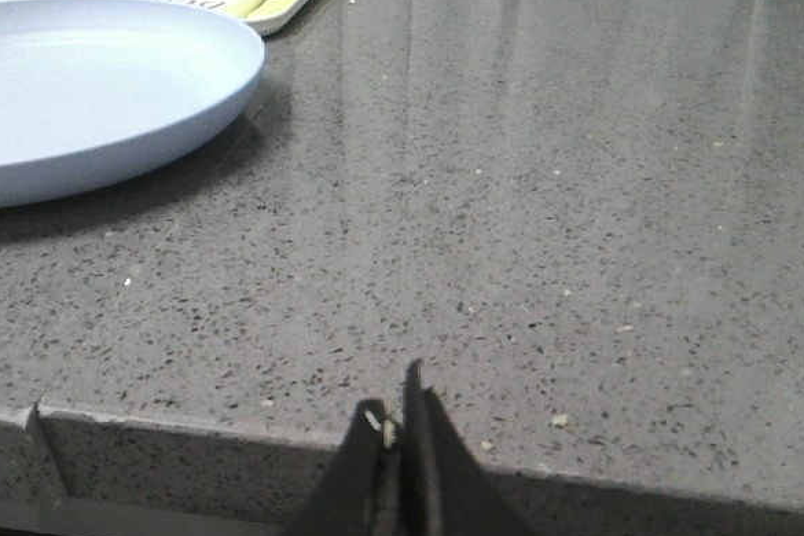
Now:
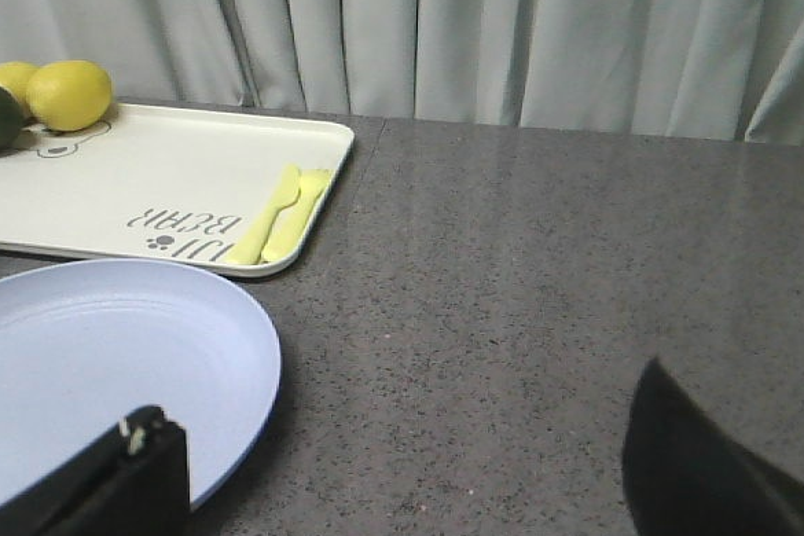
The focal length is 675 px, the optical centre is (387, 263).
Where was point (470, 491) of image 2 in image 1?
[478, 172]
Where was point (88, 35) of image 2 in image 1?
out of view
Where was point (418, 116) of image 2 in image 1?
out of view
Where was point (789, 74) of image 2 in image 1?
out of view
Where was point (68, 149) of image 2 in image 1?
out of view
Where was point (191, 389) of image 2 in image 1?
[167, 102]
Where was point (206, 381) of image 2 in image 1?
[184, 96]
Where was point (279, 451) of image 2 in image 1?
[265, 146]
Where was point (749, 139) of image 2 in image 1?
out of view
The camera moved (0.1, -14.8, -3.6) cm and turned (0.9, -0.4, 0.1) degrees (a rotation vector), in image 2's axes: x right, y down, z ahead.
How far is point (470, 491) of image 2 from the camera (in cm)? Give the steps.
Match in image 1: (478, 172)
Lens distortion: small
Corrected for the turn = (478, 172) rotated by (-0.9, 0.4, -0.1) degrees = (482, 183)
Shift in y = 183 − 491 = -308 px
Pixels from centre = 183 − 263 = -80 px
Depth = (focal length × move down − pixels from centre × move ahead) / shift = (675 × (-14.8) − (-80) × (-3.6)) / (-308) = (-9990 − 288) / (-308) = -10278 / (-308) = 33.4 cm
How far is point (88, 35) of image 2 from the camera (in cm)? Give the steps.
Match in image 1: out of view, so can't triangulate
Depth by eye ≈ 74.5 cm
